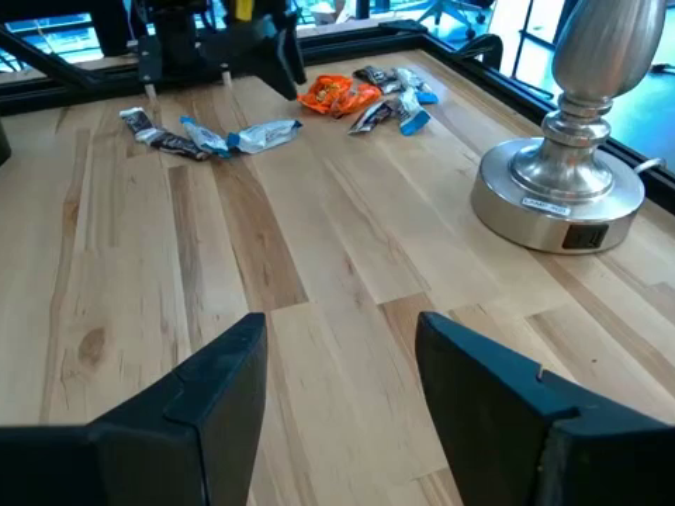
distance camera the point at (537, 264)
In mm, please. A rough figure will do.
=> 360 mm from the camera.
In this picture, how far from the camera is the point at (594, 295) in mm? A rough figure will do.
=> Its depth is about 337 mm.
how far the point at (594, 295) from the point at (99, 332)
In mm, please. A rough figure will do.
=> That's roughly 352 mm.
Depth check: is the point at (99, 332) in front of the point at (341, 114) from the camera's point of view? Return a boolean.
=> True
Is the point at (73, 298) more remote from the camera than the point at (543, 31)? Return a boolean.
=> False
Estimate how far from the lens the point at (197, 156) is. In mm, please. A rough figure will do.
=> Close to 479 mm.
